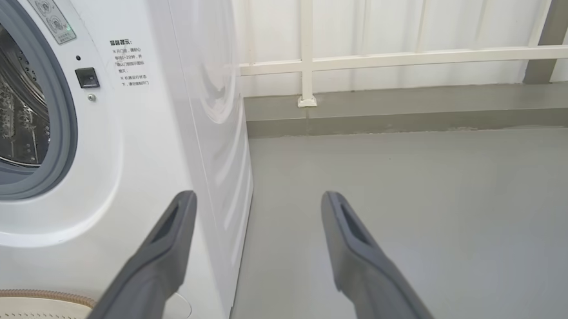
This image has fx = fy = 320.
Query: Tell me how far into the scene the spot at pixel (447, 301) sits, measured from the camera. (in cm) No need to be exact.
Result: about 57 centimeters
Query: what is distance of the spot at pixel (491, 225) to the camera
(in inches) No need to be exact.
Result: about 28 inches
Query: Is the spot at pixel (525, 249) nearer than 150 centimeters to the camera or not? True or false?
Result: true
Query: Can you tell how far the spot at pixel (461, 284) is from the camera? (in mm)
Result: about 602 millimeters
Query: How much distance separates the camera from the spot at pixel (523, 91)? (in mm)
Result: about 1137 millimeters
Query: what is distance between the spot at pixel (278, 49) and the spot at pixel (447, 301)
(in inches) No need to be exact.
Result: about 33 inches
